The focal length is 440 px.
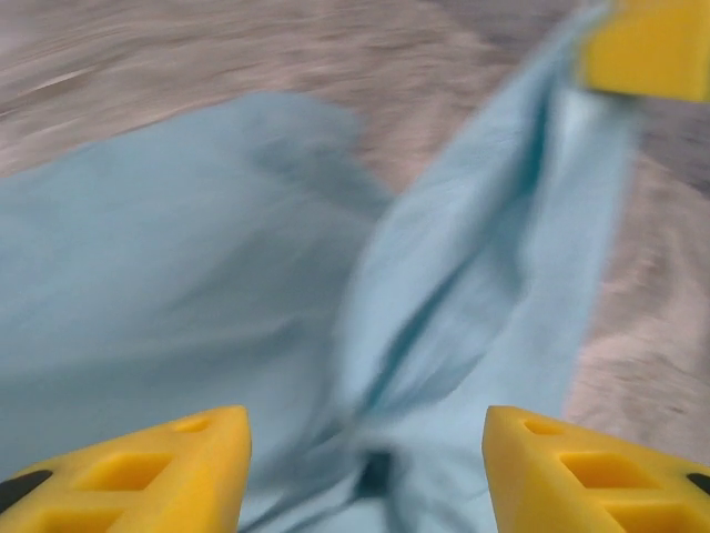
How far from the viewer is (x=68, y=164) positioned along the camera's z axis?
30.7cm

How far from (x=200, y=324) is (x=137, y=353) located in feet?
0.13

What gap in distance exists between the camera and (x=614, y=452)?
7.0cm

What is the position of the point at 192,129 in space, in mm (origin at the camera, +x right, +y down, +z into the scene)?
(-127, -104, 328)

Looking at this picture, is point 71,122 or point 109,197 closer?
point 109,197

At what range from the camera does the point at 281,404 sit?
10.30 inches

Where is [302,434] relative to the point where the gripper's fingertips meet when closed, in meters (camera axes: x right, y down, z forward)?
(-0.035, 0.063, 0.162)

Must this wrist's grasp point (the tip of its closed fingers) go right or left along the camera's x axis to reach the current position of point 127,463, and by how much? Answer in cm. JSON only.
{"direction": "left", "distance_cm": 4.0}

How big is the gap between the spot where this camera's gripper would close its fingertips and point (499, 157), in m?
0.10

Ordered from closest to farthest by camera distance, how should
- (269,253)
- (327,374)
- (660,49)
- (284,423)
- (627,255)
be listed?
(660,49), (284,423), (327,374), (269,253), (627,255)

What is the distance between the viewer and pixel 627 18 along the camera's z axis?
0.424ft

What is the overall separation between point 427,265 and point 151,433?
0.10 metres

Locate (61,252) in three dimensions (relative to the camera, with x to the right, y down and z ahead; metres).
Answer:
(-0.192, -0.009, 0.277)

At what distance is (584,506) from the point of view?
5.6cm

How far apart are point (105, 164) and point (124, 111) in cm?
7.6

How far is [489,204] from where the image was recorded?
156 mm

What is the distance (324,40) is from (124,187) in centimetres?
28.1

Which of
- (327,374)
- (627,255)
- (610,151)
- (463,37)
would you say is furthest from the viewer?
(463,37)

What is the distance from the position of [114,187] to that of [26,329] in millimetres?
111

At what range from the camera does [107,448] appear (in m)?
0.07

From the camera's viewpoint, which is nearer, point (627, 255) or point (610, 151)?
point (610, 151)

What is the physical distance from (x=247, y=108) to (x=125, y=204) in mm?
129

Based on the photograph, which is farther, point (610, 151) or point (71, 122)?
point (71, 122)

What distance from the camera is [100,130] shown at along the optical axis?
33.4 cm

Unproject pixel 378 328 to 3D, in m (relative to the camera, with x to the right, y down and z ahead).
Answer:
(0.006, 0.021, 0.152)

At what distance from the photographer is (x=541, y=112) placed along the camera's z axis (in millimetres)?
147

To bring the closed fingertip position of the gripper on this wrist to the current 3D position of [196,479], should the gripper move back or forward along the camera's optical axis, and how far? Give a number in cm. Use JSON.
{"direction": "back", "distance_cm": 2.5}
